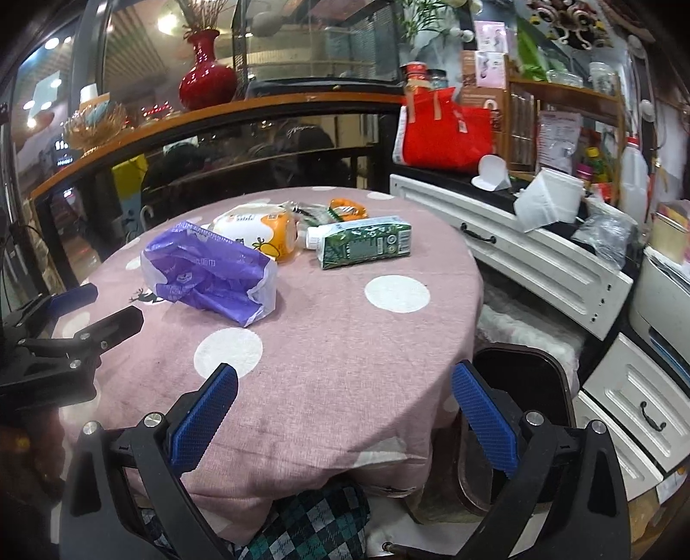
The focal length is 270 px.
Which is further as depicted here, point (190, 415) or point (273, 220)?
point (273, 220)

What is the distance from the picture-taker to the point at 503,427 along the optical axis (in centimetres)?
6.5

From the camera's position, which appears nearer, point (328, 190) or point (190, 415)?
point (190, 415)

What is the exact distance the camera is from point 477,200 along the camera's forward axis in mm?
575

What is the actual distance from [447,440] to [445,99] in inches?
31.46

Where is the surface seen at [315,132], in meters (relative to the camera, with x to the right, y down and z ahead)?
(-0.208, -1.064, 1.567)

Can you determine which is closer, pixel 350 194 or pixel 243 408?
pixel 243 408

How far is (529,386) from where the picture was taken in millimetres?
407

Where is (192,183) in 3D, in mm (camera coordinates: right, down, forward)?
(-754, -518, 1064)

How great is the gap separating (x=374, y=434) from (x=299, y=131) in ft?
5.975

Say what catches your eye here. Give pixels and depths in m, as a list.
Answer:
- green carton (365, 241): 0.322 m
- dark bin (522, 383): 0.418 m

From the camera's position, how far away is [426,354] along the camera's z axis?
0.212 metres

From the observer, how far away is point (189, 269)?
24.4 centimetres

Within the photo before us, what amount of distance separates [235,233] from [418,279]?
241 millimetres

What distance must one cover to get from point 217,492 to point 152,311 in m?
0.253

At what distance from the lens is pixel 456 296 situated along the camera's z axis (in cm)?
27.5

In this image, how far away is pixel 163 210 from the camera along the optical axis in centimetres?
102.6

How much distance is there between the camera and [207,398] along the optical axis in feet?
0.274
